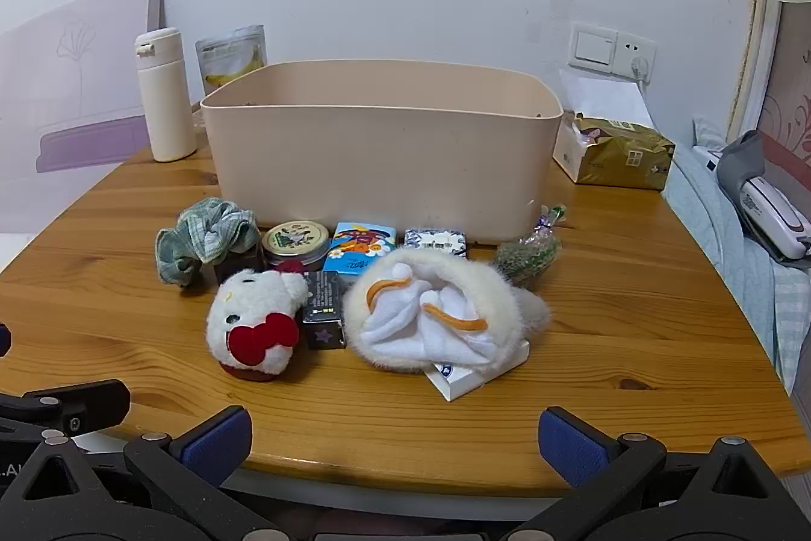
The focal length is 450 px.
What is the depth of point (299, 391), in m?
0.25
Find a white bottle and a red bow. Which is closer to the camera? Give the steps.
White bottle: at (159, 52), depth ~ 42.7 cm
Red bow: at (249, 343), depth ~ 22.5 cm
Depths: 22.5 < 42.7
Answer: red bow
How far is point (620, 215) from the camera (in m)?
0.43
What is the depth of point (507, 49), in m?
0.70
